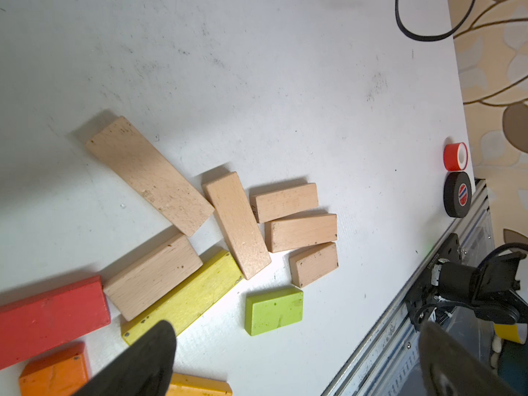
distance from fingertips to the yellow plank at pixel column 179, row 308: 0.135 m
the red block at pixel column 22, row 335 lateral side: Left
the long orange block at pixel column 52, row 377 sideways distance from gripper: 0.147 m to the left
